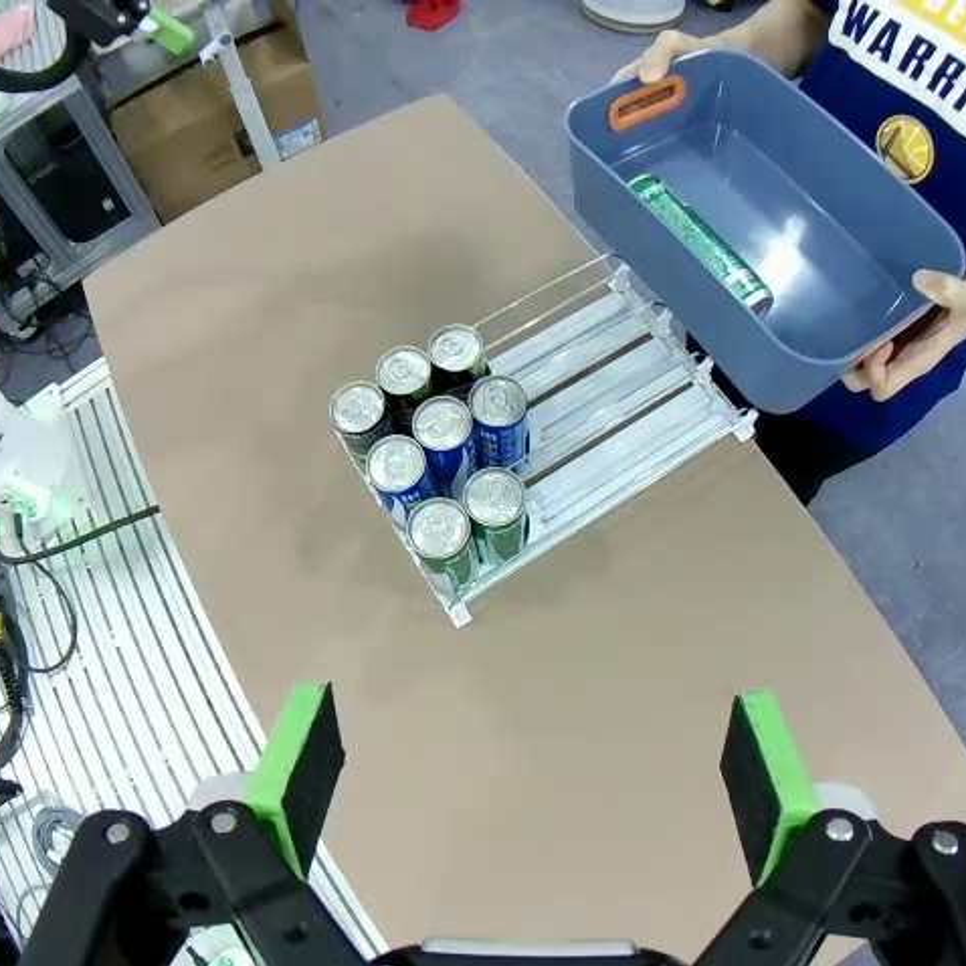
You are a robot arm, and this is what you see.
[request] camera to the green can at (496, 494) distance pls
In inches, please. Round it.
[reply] 24 in from the camera.
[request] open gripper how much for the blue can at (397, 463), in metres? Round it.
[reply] My estimate is 0.05 m.
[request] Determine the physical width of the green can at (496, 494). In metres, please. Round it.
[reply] That'd be about 0.04 m.
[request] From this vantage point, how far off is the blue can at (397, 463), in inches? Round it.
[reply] That's 24 in.
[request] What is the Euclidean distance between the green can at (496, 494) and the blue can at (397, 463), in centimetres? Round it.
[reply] I get 9 cm.
